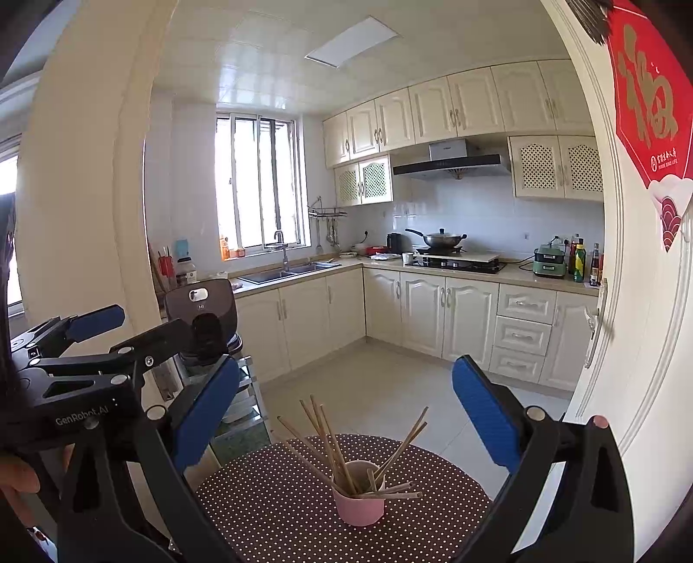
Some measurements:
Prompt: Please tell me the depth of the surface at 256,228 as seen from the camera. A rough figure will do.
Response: 2.3 m

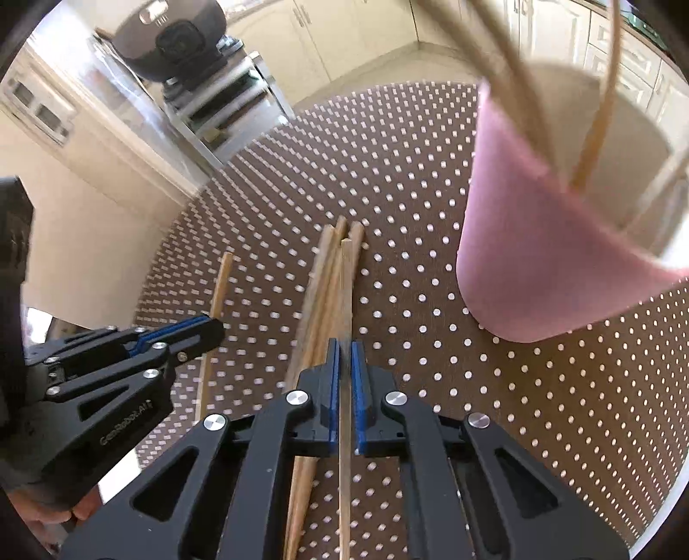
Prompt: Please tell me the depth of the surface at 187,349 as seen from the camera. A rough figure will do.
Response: 0.1 m

